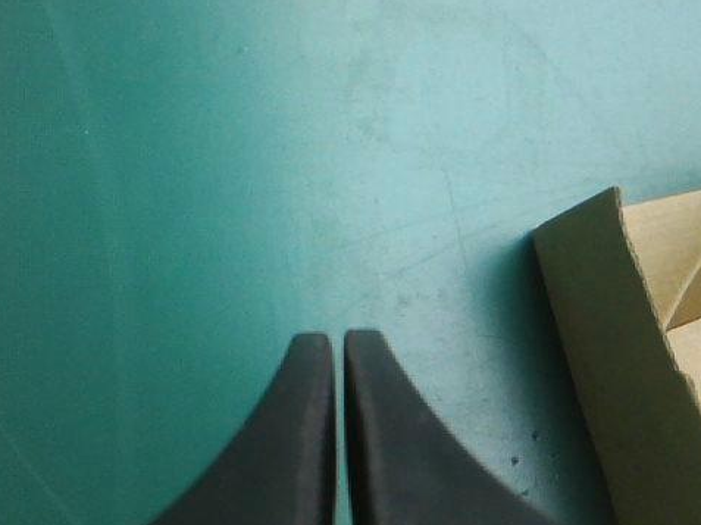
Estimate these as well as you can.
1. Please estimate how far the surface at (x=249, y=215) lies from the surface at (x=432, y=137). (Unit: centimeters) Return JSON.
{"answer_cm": 9}
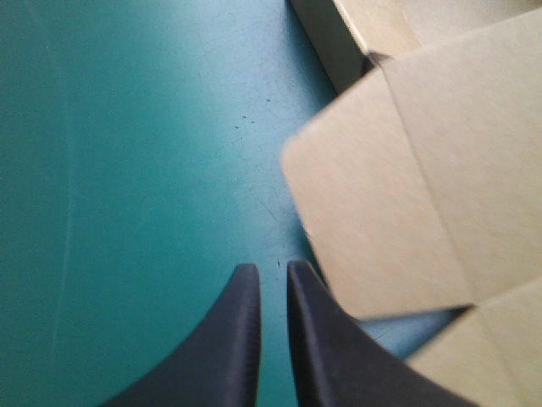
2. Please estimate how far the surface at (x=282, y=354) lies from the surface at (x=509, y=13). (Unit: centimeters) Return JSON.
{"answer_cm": 37}
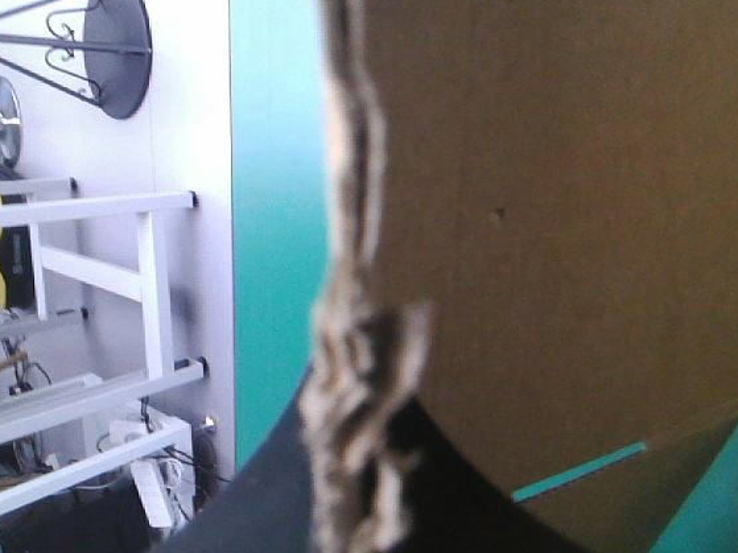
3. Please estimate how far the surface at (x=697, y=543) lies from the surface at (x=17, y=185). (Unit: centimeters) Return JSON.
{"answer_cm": 281}
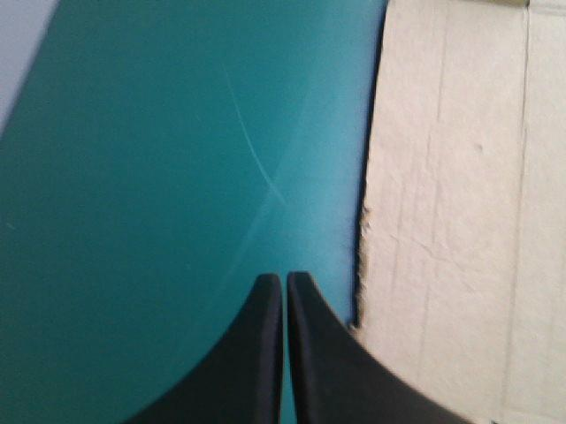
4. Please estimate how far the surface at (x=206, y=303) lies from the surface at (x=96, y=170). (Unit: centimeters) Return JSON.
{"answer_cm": 11}
